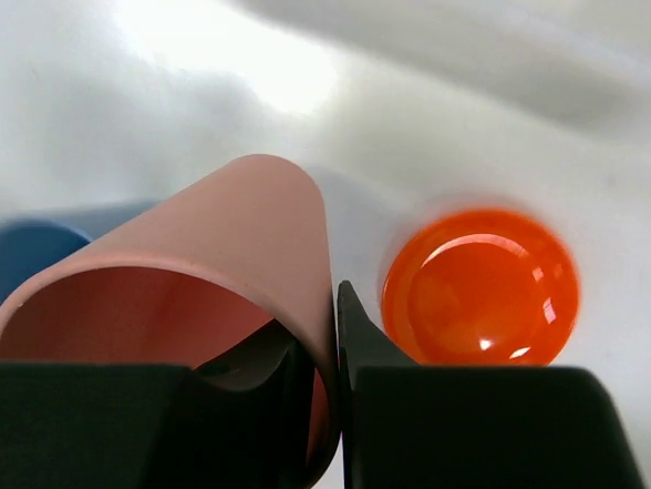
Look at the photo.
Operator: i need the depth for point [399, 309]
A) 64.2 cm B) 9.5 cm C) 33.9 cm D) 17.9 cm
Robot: C
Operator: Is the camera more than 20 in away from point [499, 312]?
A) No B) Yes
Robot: A
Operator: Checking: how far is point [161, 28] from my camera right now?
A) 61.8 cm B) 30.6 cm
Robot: B
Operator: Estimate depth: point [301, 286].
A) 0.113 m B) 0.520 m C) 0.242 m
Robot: A
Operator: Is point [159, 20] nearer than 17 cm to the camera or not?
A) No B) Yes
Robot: A
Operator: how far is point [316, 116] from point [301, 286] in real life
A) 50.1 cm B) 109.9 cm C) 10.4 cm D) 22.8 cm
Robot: D
